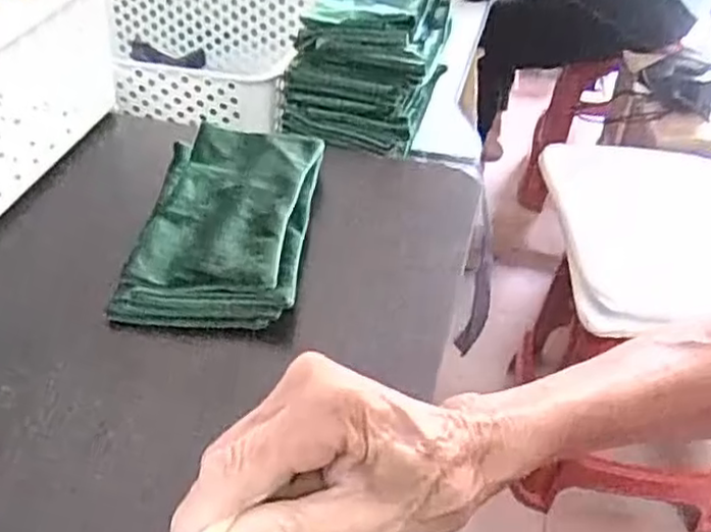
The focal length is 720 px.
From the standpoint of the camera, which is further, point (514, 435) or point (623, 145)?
point (623, 145)

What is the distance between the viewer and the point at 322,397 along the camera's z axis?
9.83 inches

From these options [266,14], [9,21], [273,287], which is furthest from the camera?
[266,14]

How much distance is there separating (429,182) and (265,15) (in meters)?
0.40

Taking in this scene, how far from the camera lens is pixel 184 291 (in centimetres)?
42.3

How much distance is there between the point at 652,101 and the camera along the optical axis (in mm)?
1245

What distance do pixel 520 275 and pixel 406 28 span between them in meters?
1.06

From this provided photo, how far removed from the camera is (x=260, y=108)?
67.0cm

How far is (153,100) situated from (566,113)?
115.1 cm

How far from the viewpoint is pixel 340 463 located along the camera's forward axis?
25.6 centimetres

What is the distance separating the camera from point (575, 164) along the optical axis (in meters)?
1.23

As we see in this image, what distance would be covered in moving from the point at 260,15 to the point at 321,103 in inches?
9.71

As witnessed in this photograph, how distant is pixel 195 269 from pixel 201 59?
1.762 feet

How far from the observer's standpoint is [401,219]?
1.910 feet

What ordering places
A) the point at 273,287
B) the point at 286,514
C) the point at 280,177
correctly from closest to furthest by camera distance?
the point at 286,514 → the point at 273,287 → the point at 280,177

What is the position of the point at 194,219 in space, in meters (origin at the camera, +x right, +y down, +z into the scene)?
(-0.105, -0.030, 0.469)

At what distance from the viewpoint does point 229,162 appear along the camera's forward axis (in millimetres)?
522

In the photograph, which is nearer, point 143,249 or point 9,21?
point 143,249

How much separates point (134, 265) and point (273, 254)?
3.37 inches

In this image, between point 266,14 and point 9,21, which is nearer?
point 9,21

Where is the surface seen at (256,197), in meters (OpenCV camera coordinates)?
(-0.065, -0.045, 0.475)

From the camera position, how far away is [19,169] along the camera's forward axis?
0.52 metres

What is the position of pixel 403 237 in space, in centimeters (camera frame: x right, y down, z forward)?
(4.0, -2.3, 60.3)
